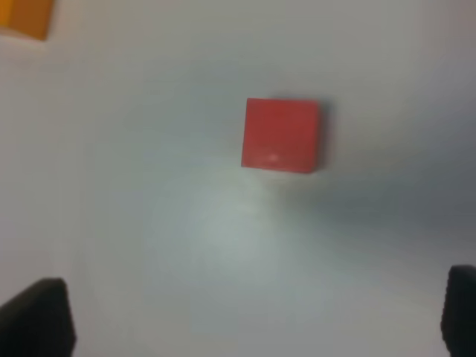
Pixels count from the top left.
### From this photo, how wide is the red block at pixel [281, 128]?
Roughly 1.6 in

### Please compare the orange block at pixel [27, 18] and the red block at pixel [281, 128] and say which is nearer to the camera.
The red block

